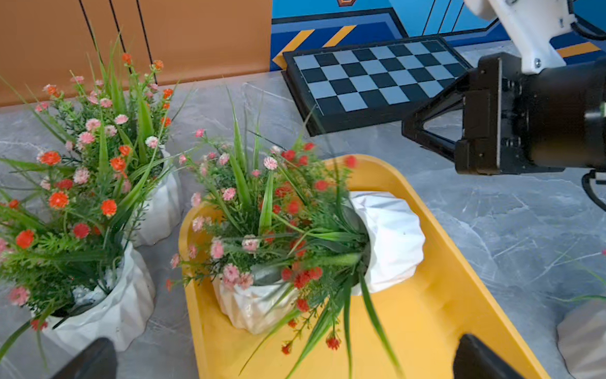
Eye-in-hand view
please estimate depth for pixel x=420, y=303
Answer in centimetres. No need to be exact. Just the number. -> 38
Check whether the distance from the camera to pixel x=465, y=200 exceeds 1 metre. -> No
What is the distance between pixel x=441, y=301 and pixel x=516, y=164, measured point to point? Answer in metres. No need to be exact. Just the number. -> 0.20
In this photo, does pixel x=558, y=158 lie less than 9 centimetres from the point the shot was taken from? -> No
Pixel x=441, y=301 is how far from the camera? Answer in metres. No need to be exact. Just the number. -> 0.37
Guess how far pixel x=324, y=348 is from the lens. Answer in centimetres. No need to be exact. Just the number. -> 35
